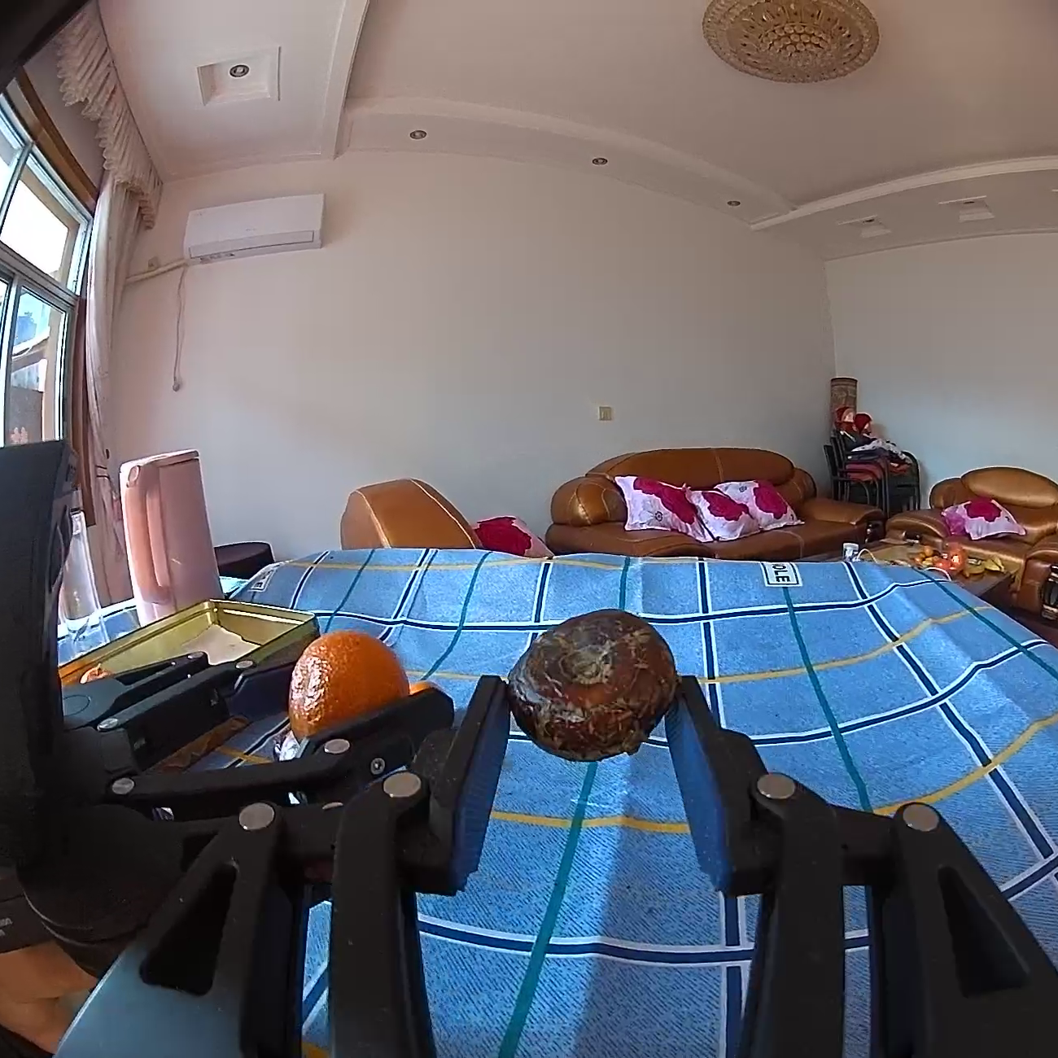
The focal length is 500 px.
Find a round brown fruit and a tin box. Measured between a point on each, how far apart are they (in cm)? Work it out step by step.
Round brown fruit: at (592, 686), depth ~ 10.6 cm
Tin box: at (237, 623), depth ~ 45.1 cm
Gap across the image ~ 38.5 cm
Depth gap = 45.1 - 10.6 = 34.5 cm
Total distance = sqrt(gap across the image**2 + depth gap**2) = sqrt(38.5**2 + 34.5**2) = 51.7 cm
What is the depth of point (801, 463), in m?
3.915
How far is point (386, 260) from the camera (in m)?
2.231
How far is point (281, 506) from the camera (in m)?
2.270
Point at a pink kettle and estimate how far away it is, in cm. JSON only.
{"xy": [168, 534], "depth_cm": 45.3}
